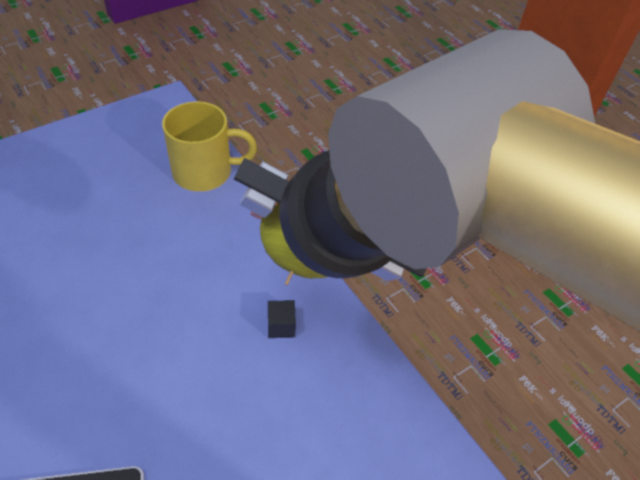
Operator: Say the depth of the mug @ (204, 156). Measure in cm.
Robot: 75.6 centimetres
Operator: what depth is the spot at pixel (289, 311) at
Measure in cm.
Robot: 65.8 centimetres
Operator: Say the depth of the cube @ (281, 319). Measure in cm.
Robot: 65.1 centimetres
Operator: Say the depth of the spot at pixel (319, 258). Measure in cm.
Robot: 33.6 centimetres
